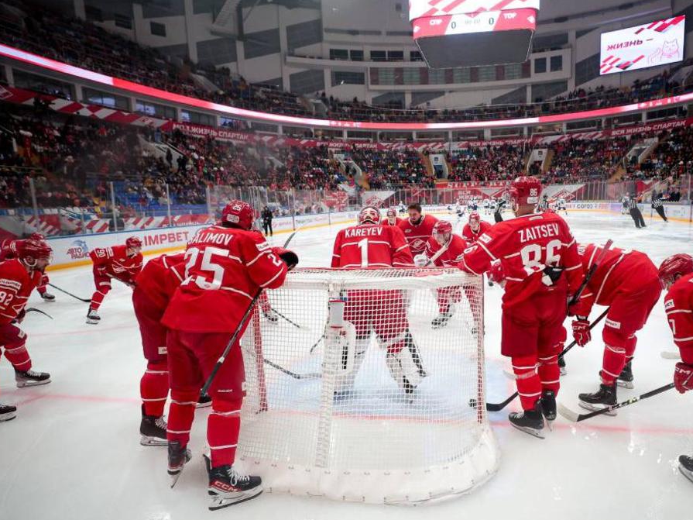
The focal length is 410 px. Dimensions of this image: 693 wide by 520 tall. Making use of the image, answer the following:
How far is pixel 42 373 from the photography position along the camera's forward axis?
3780 mm

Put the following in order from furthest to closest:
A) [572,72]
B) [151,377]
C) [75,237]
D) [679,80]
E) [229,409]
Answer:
[572,72], [679,80], [75,237], [151,377], [229,409]

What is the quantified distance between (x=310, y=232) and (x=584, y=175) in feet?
76.3

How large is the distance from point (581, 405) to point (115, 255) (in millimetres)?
4837

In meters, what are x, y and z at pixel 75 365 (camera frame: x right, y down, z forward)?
(-2.54, 1.00, 4.13)

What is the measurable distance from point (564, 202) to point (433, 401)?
25.7 meters

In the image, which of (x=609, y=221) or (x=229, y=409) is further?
(x=609, y=221)

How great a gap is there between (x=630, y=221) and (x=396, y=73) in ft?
84.9

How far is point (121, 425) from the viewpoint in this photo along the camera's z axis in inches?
115

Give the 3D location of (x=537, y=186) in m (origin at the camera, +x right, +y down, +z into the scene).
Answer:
(1.13, -0.43, 2.31)

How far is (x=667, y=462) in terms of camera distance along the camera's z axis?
6.77 ft

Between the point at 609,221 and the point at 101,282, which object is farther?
the point at 609,221

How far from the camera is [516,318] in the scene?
2.29 m

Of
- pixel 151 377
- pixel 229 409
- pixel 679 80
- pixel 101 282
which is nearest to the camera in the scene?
pixel 229 409

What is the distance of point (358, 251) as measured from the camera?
3.15 m

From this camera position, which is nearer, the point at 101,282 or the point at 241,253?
the point at 241,253

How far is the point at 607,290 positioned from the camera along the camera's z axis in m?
2.67

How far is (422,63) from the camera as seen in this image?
1408 inches

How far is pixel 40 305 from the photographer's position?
661cm

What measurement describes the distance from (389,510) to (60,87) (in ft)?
78.3

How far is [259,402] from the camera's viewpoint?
258 centimetres

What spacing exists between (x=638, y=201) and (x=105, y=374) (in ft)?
72.9

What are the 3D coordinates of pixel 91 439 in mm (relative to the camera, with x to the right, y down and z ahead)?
(-1622, 1150, 2797)
